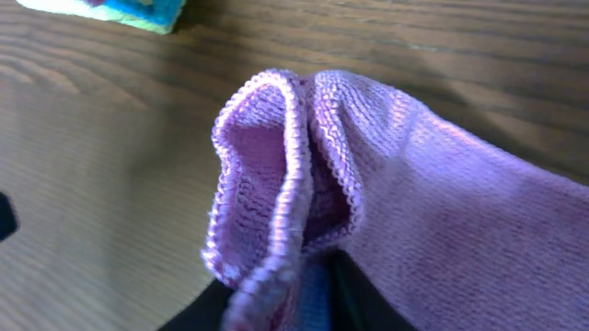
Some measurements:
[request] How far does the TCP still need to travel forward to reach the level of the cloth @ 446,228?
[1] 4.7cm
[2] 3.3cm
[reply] 2
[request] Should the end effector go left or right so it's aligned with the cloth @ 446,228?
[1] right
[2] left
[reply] 1
